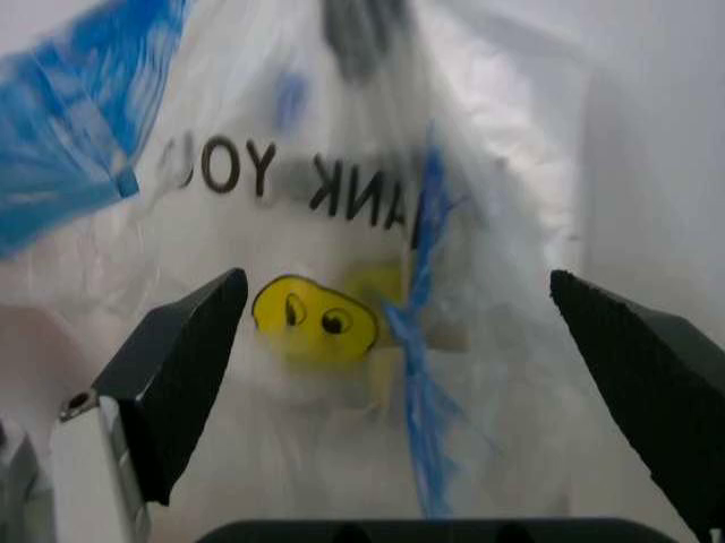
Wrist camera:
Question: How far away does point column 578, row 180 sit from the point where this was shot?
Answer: About 26.9 centimetres from the camera.

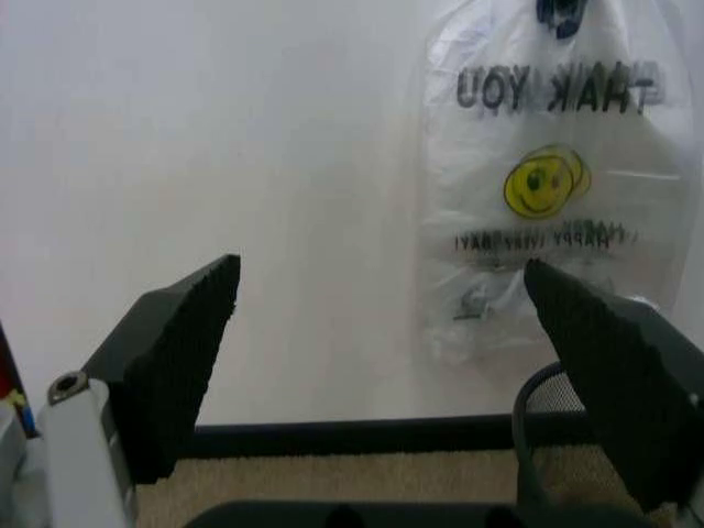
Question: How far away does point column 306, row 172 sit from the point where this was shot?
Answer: About 48.0 centimetres from the camera.

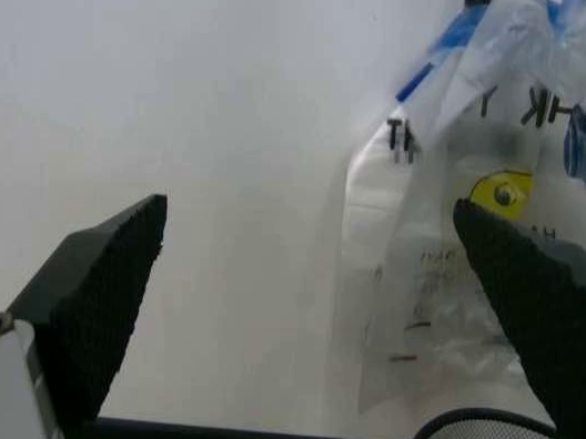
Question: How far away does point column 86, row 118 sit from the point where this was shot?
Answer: About 48.3 centimetres from the camera.

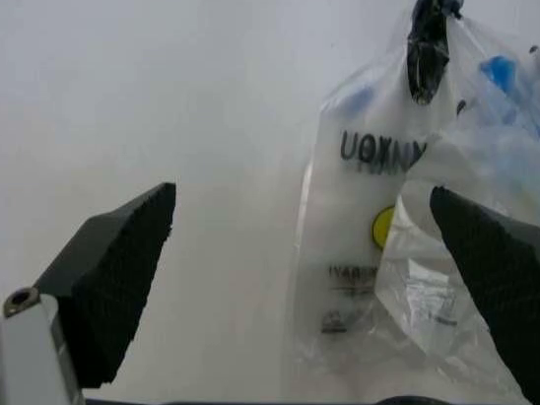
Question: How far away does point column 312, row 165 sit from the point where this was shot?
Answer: About 45.6 centimetres from the camera.

